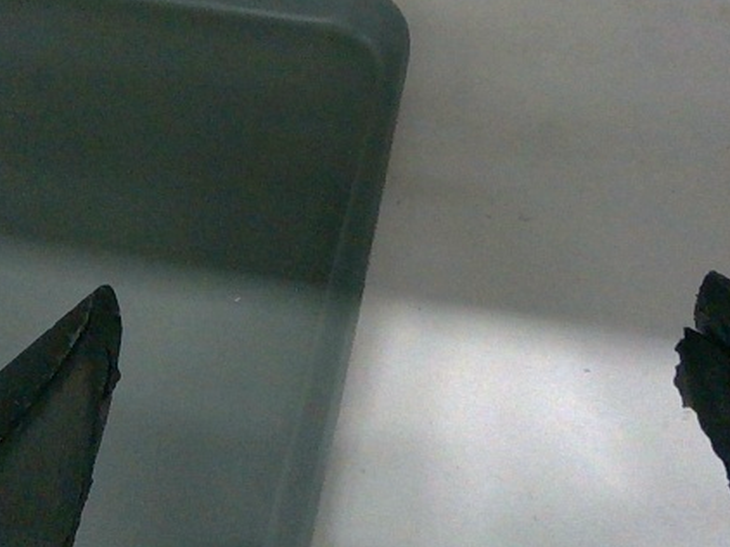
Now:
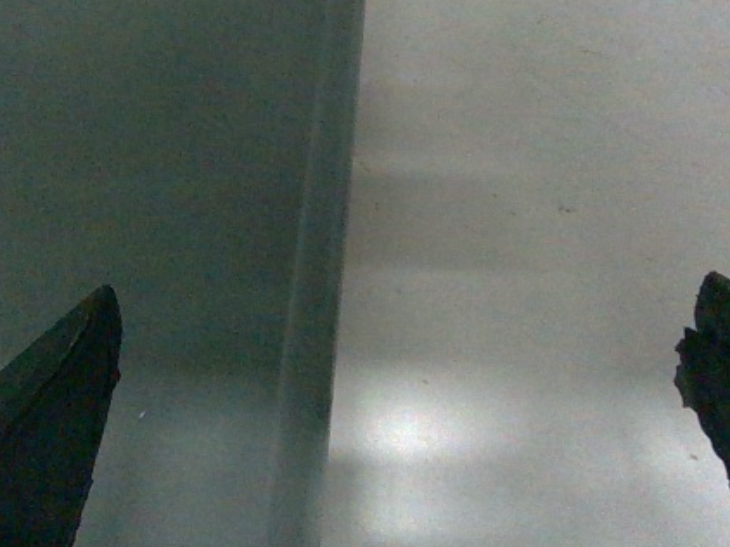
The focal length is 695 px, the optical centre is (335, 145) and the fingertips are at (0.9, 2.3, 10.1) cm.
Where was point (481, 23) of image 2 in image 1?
[482, 99]
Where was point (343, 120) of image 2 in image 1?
[383, 144]
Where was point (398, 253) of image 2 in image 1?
[413, 232]
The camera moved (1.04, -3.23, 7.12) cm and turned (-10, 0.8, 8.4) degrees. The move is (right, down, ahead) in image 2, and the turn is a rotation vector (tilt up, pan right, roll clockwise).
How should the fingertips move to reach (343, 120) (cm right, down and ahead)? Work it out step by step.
In image 1: (383, 144)
Lens distortion: small
Without the rotation = (383, 144) rotated by (10, -0.8, -8.4) degrees = (364, 15)
Parallax in y = 15 - 120 = -105 px
Pixels from centre = 15 - 145 = -130 px
Depth = (focal length · move down - pixels from centre · move ahead) / parallax = (695 · (-3.23) - (-130) · 7.12) / (-105) = (-2244.85 - (-925.6)) / (-105) = -1319.25 / (-105) = 12.6 cm
Right of the camera = (x - centre x) · depth / focal length = (343 - 335) · 12.6 / 695 = 0.1 cm
Down from the camera = (y - centre y) · depth / focal length = (120 - 145) · 12.6 / 695 = -0.5 cm
Offset = (right, down, depth) - fingertips = (0.1, -0.5, 12.6) - (0.9, 2.3, 10.1) = (-0.8, -2.8, 2.5) cm
Is that point where the fingertips would close? no
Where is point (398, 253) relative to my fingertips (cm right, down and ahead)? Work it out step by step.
In image 1: (413, 232)
Lens distortion: small
Without the rotation = (413, 232) rotated by (10, -0.8, -8.4) degrees = (406, 99)
Parallax in y = 99 - 253 = -154 px
Pixels from centre = 99 - 145 = -46 px
Depth = (focal length · move down - pixels from centre · move ahead) / parallax = (695 · (-3.23) - (-46) · 7.12) / (-154) = (-2244.85 - (-327.52)) / (-154) = -1917.33 / (-154) = 12.5 cm
Right of the camera = (x - centre x) · depth / focal length = (398 - 335) · 12.5 / 695 = 1.1 cm
Down from the camera = (y - centre y) · depth / focal length = (253 - 145) · 12.5 / 695 = 1.9 cm
Offset = (right, down, depth) - fingertips = (1.1, 1.9, 12.5) - (0.9, 2.3, 10.1) = (0.2, -0.4, 2.4) cm
Is that point where the fingertips would close? no
